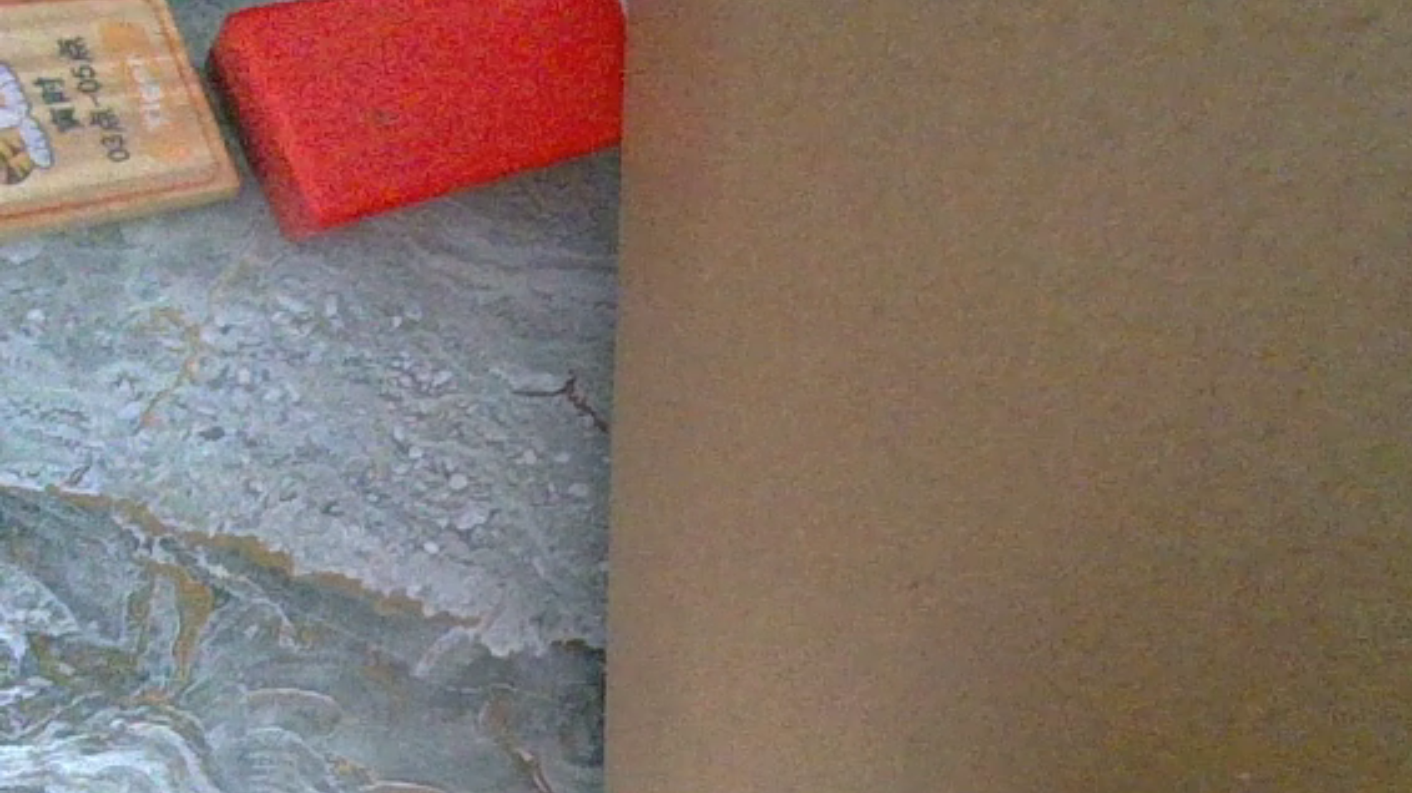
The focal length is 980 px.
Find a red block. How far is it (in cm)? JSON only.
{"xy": [390, 96], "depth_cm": 14.3}
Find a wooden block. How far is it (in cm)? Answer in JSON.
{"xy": [108, 125], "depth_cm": 13.6}
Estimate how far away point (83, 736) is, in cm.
15.7
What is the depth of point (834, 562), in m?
0.123
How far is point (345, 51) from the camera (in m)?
0.138
